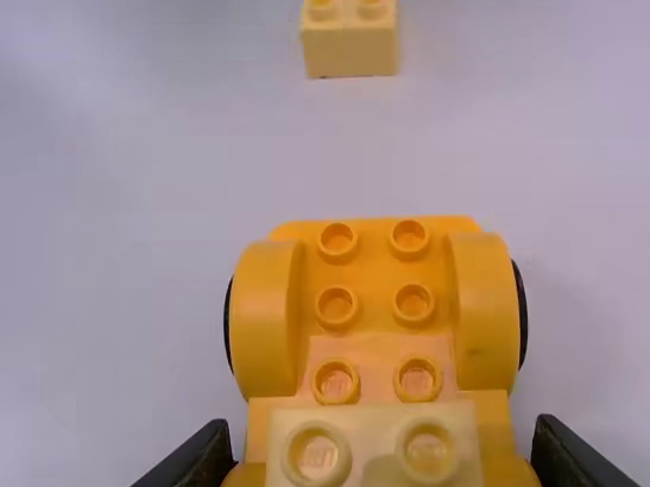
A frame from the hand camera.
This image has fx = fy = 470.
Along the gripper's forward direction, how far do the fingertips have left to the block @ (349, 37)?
9.7 centimetres.

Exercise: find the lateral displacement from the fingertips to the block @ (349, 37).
1.1 centimetres to the left.

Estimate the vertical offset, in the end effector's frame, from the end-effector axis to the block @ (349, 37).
7.6 centimetres up.

